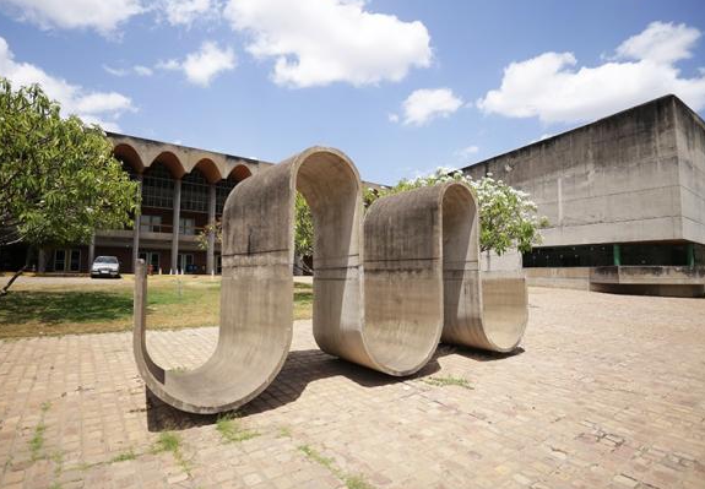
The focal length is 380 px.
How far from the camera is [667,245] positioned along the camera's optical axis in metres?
27.7

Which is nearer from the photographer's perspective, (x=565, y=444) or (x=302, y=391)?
(x=565, y=444)

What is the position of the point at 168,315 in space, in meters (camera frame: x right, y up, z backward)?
(-6.10, -2.36, -12.51)

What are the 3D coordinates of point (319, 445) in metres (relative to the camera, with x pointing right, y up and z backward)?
(-0.33, -2.01, -3.76)

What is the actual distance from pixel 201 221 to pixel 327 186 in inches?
1719

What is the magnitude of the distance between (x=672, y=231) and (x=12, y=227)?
36839 mm

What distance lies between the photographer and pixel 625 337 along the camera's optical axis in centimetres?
999

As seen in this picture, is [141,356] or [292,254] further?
[292,254]

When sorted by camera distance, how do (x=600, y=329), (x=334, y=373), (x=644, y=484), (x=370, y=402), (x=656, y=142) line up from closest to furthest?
(x=644, y=484)
(x=370, y=402)
(x=334, y=373)
(x=600, y=329)
(x=656, y=142)

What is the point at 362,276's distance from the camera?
5.74 meters

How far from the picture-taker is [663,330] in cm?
1120

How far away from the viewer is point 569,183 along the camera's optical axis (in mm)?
31678

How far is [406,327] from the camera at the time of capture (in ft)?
22.5

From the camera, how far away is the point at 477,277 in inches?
294

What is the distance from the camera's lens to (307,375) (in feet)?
20.1

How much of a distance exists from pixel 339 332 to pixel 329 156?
2.78 m

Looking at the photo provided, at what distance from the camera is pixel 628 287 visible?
89.0 feet

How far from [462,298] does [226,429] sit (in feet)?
17.1

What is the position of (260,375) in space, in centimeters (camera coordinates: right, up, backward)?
(-114, -163, -468)

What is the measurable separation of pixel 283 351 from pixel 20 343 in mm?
7015

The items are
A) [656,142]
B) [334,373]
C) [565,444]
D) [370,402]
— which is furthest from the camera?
[656,142]

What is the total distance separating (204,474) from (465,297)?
227 inches
